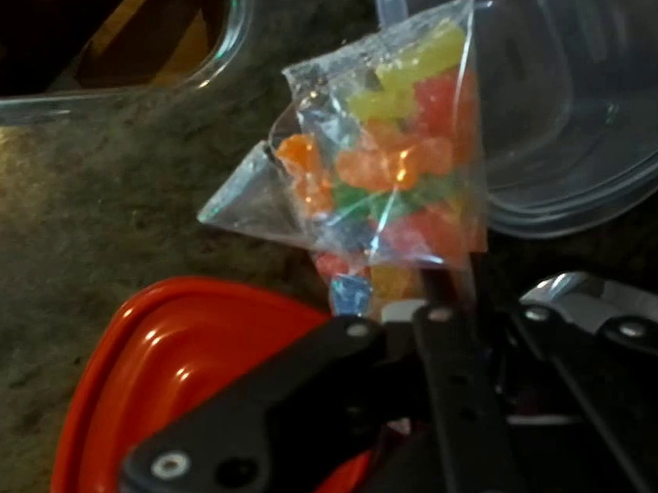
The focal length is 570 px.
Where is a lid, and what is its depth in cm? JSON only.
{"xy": [199, 328], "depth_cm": 29.8}
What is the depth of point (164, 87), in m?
0.298
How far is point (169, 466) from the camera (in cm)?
8.4
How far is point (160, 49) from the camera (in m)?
1.160
